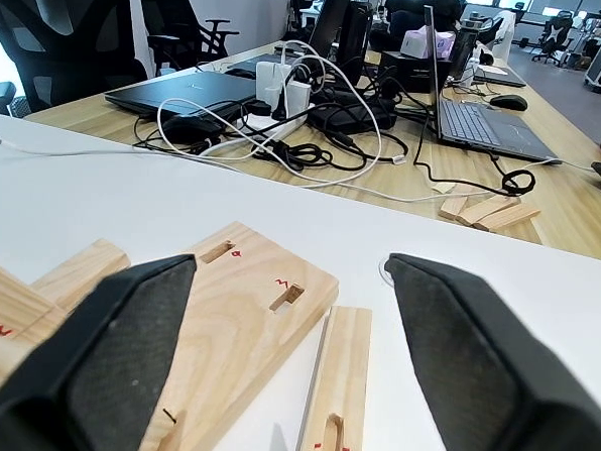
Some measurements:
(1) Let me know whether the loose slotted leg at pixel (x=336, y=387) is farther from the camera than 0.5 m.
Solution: No.
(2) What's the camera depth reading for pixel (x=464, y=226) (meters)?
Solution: Its depth is about 0.440 m.
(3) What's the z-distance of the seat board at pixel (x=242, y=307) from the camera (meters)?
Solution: Roughly 0.243 m from the viewpoint.
